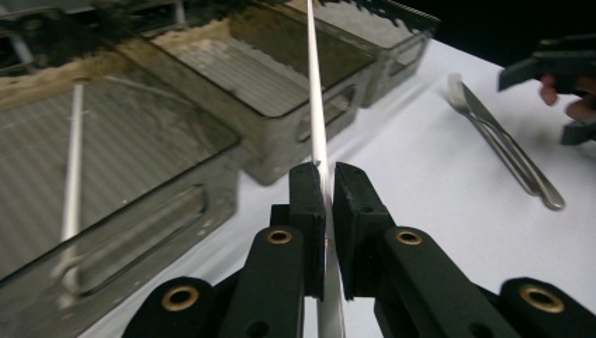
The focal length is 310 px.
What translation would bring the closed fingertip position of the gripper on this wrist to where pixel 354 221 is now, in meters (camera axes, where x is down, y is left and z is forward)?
(0.006, -0.005, -0.037)

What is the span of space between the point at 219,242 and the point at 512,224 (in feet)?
0.85

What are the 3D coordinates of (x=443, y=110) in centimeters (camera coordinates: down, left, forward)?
(-7.6, -18.8, 39.3)

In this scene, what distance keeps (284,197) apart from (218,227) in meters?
0.06

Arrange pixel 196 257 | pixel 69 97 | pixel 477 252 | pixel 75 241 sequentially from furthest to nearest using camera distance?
1. pixel 69 97
2. pixel 477 252
3. pixel 196 257
4. pixel 75 241

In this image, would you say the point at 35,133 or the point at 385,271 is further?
the point at 35,133

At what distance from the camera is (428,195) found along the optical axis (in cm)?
28.9

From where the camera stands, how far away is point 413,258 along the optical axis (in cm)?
6.2

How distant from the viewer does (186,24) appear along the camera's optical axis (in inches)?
15.71

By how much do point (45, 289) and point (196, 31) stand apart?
36.7 cm

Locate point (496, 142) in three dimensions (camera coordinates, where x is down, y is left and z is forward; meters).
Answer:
(-0.030, -0.230, 0.351)

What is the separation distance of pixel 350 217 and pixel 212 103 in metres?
0.20

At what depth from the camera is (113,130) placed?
29.0 cm

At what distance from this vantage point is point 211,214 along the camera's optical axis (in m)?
0.22

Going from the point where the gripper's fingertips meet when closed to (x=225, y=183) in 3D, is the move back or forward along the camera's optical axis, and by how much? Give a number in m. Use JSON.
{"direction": "forward", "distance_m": 0.095}

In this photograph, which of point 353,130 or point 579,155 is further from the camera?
point 579,155

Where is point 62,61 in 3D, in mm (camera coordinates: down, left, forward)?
(-111, 243, 312)

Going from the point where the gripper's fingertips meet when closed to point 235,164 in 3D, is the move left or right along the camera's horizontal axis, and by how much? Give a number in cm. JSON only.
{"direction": "left", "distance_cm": 5.1}

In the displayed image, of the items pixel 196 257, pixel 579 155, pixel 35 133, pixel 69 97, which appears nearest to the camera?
pixel 196 257

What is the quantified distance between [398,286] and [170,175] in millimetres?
241

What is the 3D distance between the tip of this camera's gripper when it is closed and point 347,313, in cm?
13.2

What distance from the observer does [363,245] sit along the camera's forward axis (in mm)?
77

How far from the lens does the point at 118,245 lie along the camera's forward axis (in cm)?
21.5

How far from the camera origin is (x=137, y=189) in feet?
0.82

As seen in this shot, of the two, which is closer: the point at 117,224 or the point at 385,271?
the point at 385,271

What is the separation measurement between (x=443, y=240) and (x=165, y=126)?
259 mm

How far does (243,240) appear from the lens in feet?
0.76
